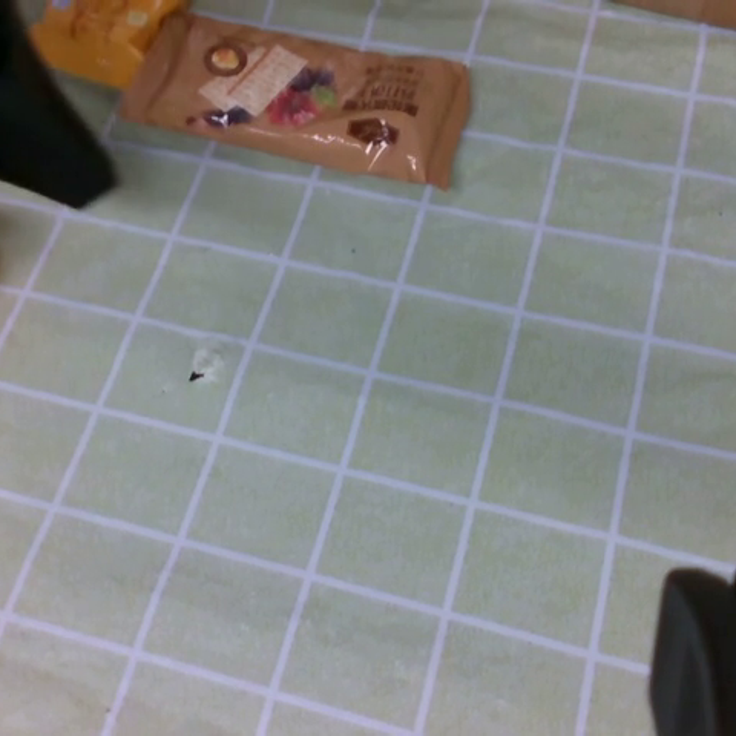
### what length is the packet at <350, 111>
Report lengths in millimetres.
142 millimetres

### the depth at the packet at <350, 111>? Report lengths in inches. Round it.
15 inches

